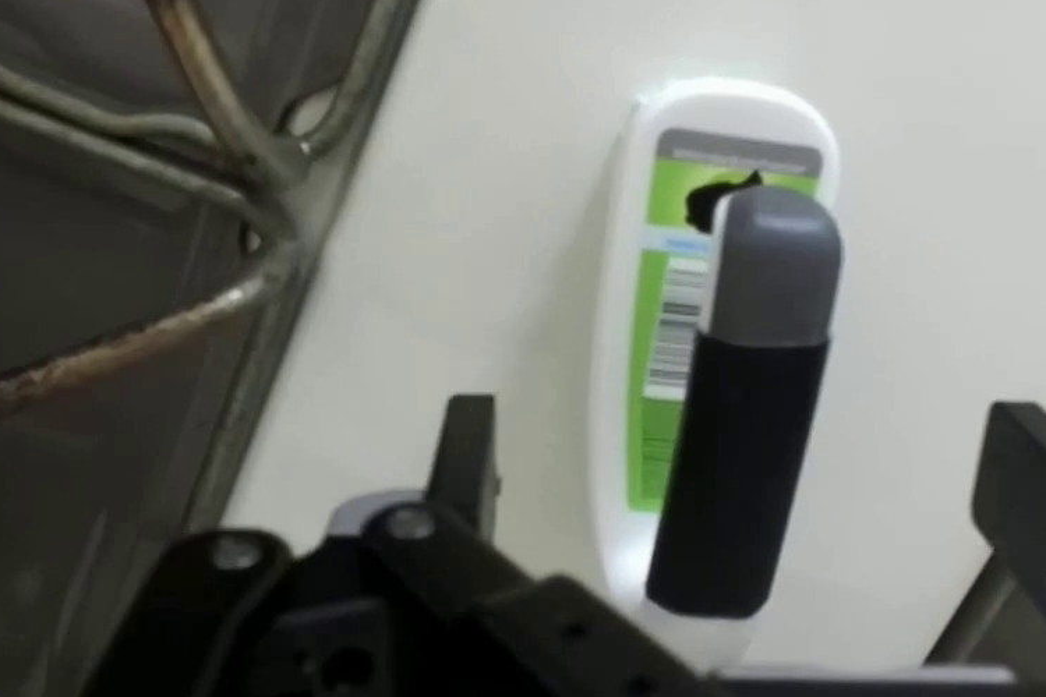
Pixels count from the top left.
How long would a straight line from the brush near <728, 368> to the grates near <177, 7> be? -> about 10 cm
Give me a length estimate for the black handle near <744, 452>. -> about 7 cm
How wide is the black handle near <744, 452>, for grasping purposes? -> about 2 cm
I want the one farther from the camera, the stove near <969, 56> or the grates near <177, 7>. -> the stove
